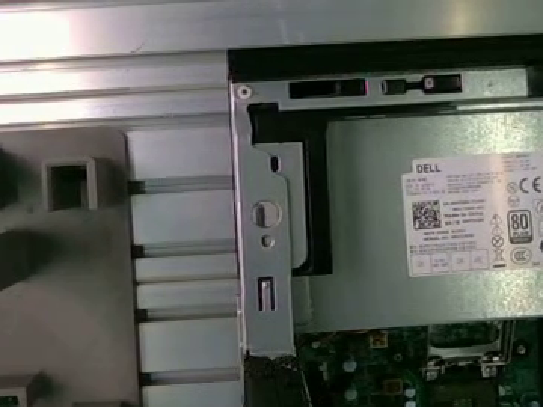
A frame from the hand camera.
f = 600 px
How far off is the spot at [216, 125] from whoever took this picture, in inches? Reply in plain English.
Maybe 14.5 inches.
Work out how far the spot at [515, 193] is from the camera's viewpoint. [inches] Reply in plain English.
The spot at [515, 193] sits about 8.7 inches away.
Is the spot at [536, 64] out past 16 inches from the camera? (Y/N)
N
